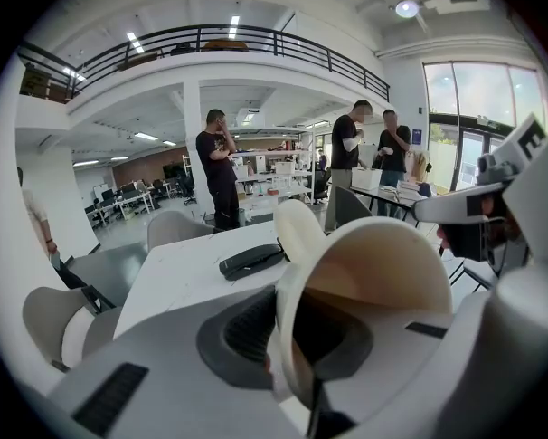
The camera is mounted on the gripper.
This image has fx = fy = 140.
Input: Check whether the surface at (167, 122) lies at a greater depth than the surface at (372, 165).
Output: No.
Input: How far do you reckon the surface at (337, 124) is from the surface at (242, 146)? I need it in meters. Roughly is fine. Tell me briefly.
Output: The surface at (242, 146) lies at a distance from the surface at (337, 124) of about 5.3 m.
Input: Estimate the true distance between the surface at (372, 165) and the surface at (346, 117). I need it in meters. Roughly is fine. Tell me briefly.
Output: Straight-line distance, the surface at (372, 165) to the surface at (346, 117): 3.5 m.
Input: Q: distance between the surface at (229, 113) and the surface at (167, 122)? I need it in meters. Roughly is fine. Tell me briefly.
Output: The distance separating the surface at (229, 113) and the surface at (167, 122) is roughly 1.8 m.
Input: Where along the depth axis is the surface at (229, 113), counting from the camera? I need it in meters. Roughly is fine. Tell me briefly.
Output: The z-distance from the camera to the surface at (229, 113) is 3.3 m.
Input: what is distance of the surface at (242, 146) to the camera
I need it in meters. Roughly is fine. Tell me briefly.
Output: Seen from the camera, the surface at (242, 146) lies at a depth of 5.6 m.
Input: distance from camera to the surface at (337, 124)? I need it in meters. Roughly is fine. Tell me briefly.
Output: The surface at (337, 124) is at a depth of 1.2 m.
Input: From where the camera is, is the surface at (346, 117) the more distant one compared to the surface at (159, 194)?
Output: No.
